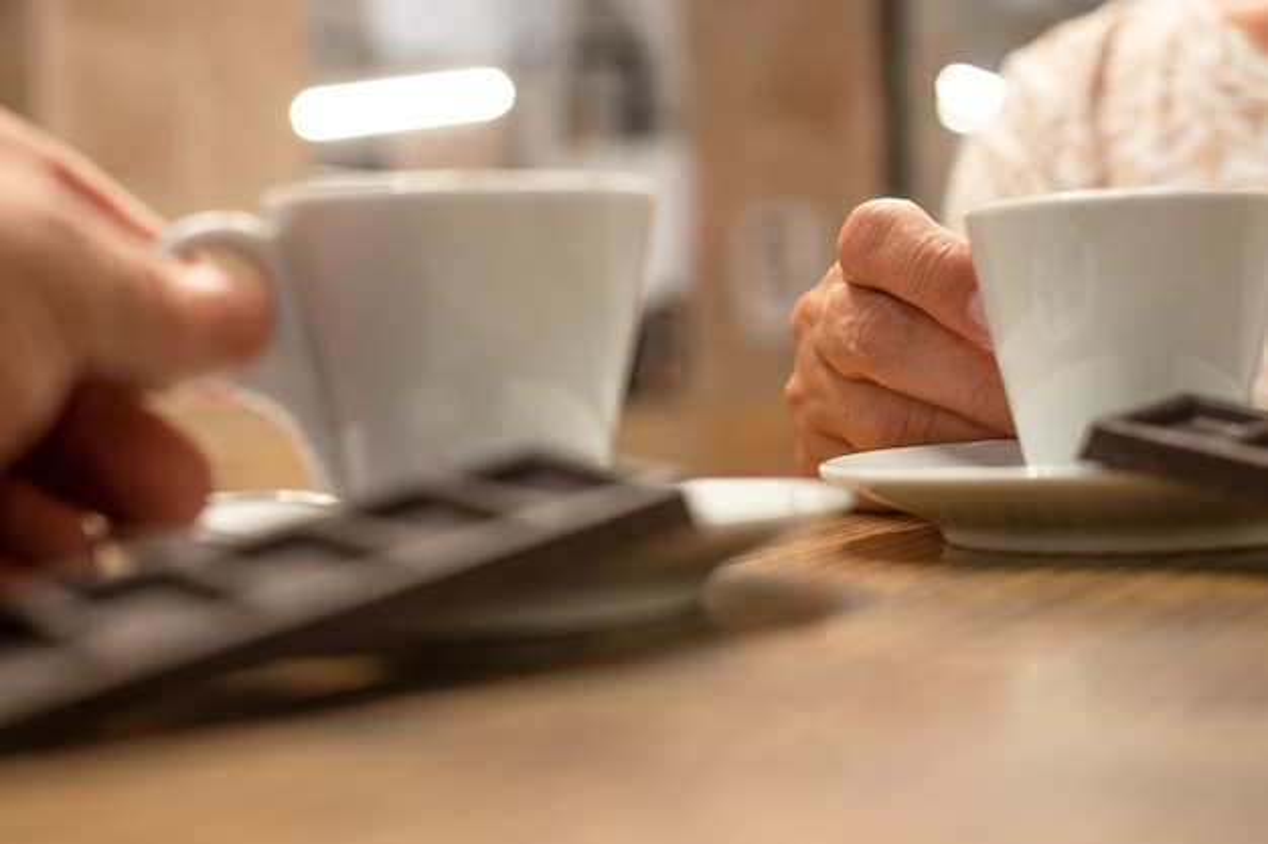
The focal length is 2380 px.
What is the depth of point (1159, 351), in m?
0.554
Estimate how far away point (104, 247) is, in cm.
44.7
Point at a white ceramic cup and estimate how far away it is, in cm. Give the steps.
Pixel: (442, 312)
Opposite edges: (175, 251), (641, 304)
Size in the image = √((641 - 175)² + (304 - 251)²) = 469 px
Physical size ≈ 10.0 cm
Depth = focal length · physical size / size in the image = 2380 · 10.0 / 469 = 50.7 cm
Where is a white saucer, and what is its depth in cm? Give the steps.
Pixel: (260, 511)
Opposite edges: (199, 521), (337, 500)
Size in the image = √((337 - 199)² + (521 - 500)²) = 140 px
Physical size ≈ 3.1 cm
Depth = focal length · physical size / size in the image = 2380 · 3.1 / 140 = 52.7 cm
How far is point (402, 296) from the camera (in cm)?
50.3
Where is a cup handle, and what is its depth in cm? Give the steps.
Pixel: (286, 339)
Opposite edges: (215, 211), (339, 488)
Size in the image = √((339 - 215)² + (488 - 211)²) = 303 px
Physical size ≈ 6.6 cm
Depth = focal length · physical size / size in the image = 2380 · 6.6 / 303 = 51.8 cm
